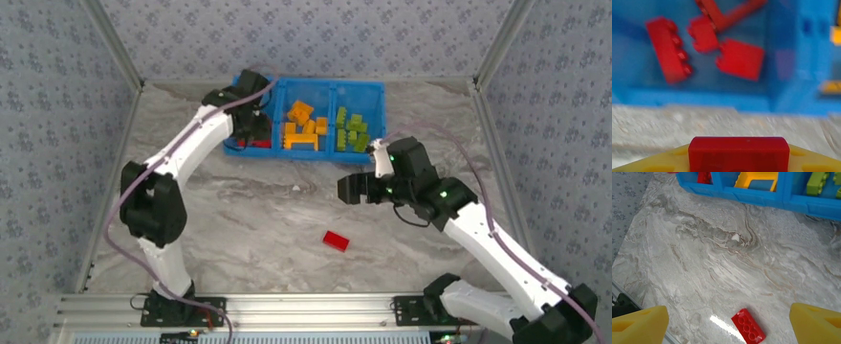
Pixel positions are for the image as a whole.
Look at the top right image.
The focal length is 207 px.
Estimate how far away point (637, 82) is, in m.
0.195
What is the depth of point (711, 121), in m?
0.237
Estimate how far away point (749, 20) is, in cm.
22.9
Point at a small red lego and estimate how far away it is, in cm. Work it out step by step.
Pixel: (738, 161)
Endpoints: (689, 169), (787, 169)
Size in the image = 787 − 689 = 98 px
Actual size ≈ 3.2 cm
Depth = focal length × actual size ÷ size in the image = 207 × 3.2 ÷ 98 = 6.8 cm
